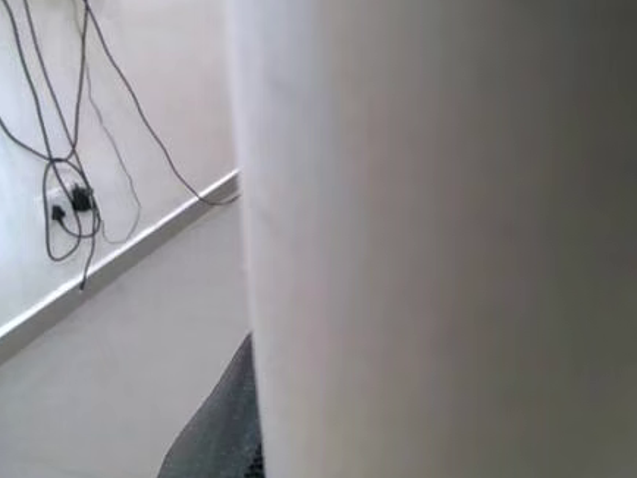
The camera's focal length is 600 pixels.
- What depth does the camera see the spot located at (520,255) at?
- 52 millimetres
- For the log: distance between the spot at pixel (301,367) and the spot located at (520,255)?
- 26 millimetres
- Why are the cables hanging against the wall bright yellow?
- The cables hanging against the wall are actually dark, not bright yellow.
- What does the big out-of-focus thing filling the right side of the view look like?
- A smooth, pale greyish-beige surface
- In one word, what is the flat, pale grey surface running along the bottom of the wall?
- Floor
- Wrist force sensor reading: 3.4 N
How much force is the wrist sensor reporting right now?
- The wrist sensor is reporting a force of 3.4 N.
